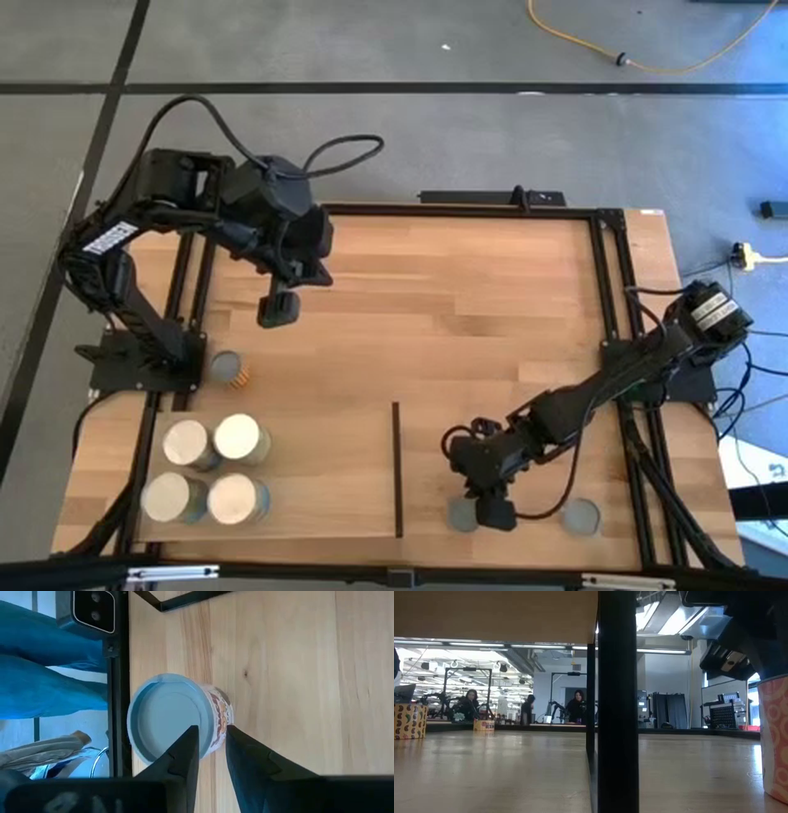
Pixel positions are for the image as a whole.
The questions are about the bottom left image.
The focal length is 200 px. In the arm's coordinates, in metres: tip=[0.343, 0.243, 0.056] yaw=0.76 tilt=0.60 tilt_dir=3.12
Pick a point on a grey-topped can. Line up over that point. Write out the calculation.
Grey-topped can: at (175, 716)
Spot straight below the gripper: (221, 732)
Offset right in the picture: about -0.029 m
Offset up in the picture: about 0.008 m
Picture right, in the arm's axes = (cos(yaw), sin(yaw)) = (cos(0.76), sin(0.76)) = (0.725, 0.689)
Picture up, in the arm's axes = (-sin(yaw), cos(yaw)) = (-0.689, 0.725)
Move = offset right * picture right + offset up * picture up = -0.029 * (0.725, 0.689) + 0.008 * (-0.689, 0.725) = (-0.027, -0.014) m
Goal = tip + move = (0.343, 0.243) + (-0.027, -0.014) = (0.316, 0.229) m
Length of the move = sqrt((-0.027)^2 + (-0.014)^2) = 0.030 m
Lined up already (within 0.02 m)? 0.030 >= 0.02, so no
